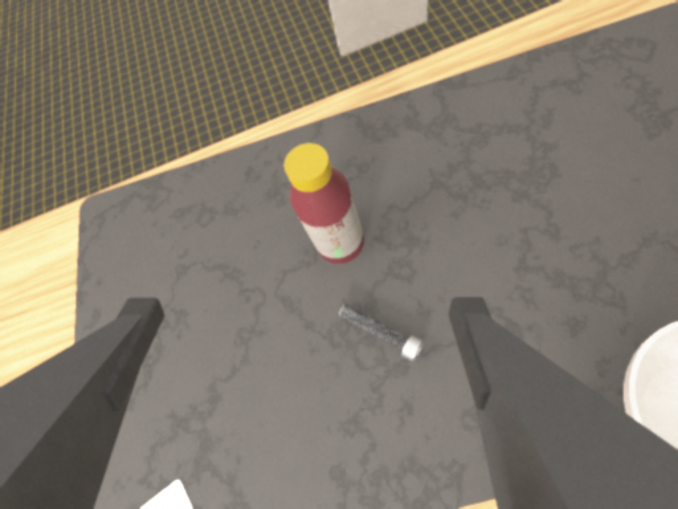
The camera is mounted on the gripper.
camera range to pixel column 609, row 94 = 39.1 cm.
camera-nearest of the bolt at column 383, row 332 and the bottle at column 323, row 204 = The bottle.
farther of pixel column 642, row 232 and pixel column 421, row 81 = Pixel column 421, row 81.
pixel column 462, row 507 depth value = 28.4 cm.
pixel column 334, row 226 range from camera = 30.6 cm.
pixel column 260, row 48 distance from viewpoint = 177.2 cm.
